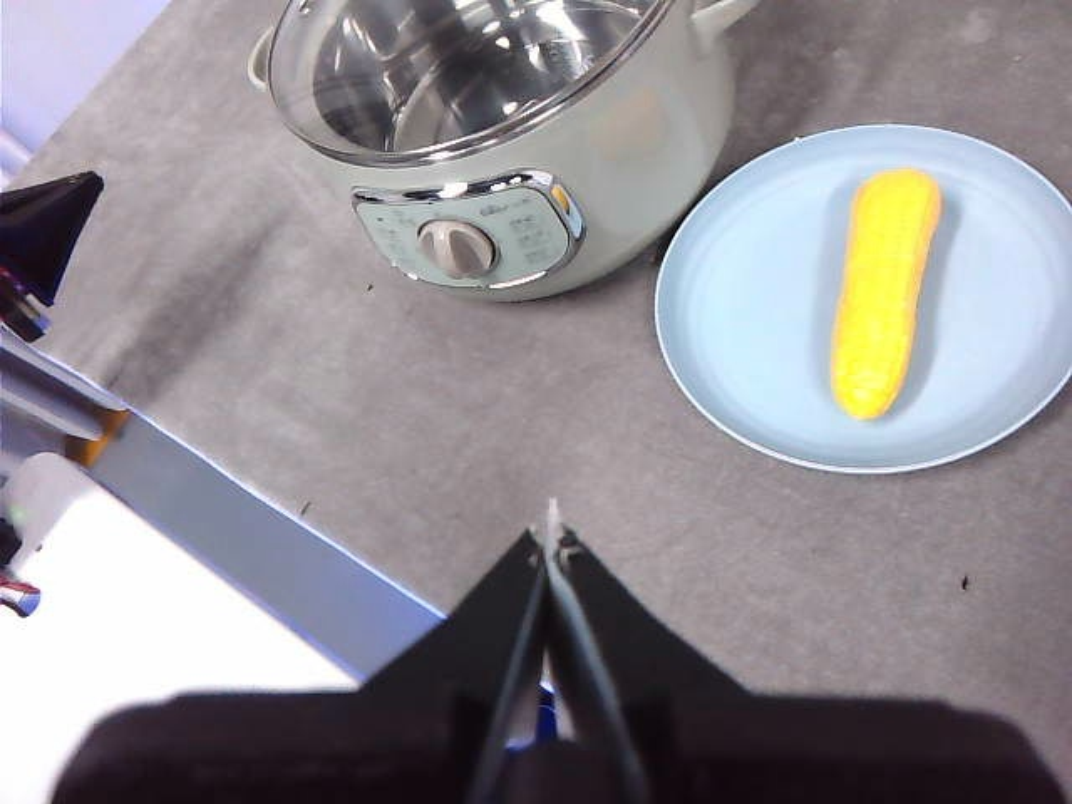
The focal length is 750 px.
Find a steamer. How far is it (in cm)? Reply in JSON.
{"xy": [637, 151], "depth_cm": 37.1}
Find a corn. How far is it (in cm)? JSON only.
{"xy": [888, 285], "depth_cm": 35.1}
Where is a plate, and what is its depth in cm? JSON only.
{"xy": [737, 320], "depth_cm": 40.6}
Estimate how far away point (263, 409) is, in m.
0.489
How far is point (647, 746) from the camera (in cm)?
6.6
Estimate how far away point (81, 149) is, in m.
0.707
